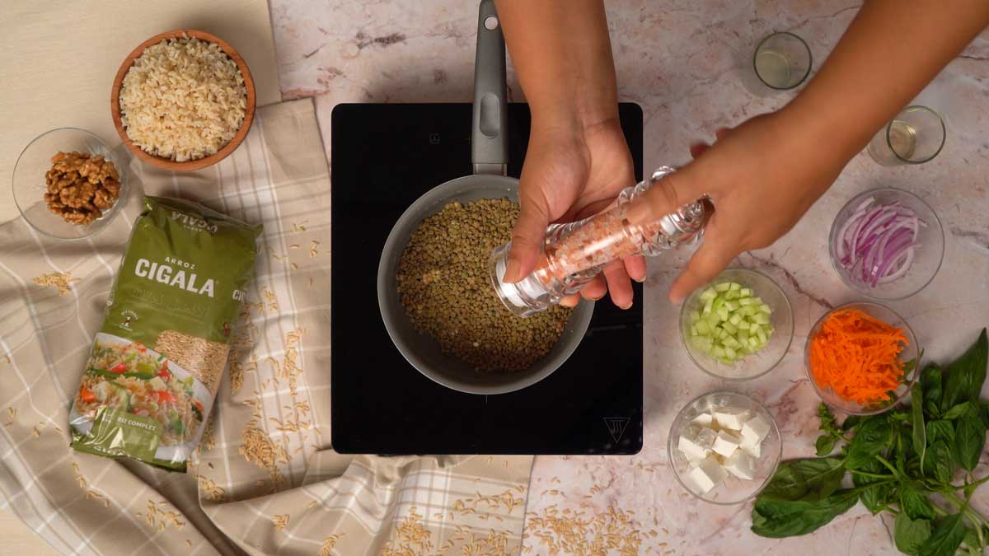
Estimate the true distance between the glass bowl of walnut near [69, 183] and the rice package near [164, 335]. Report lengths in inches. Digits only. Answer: 6.0
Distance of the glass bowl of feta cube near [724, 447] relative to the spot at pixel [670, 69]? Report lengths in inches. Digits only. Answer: 12.9
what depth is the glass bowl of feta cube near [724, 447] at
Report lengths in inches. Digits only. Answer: 30.7
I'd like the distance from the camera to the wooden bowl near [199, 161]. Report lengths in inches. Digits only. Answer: 30.9
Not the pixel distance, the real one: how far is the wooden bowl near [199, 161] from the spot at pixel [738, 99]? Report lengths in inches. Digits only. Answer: 18.3
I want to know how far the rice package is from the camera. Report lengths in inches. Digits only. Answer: 30.9
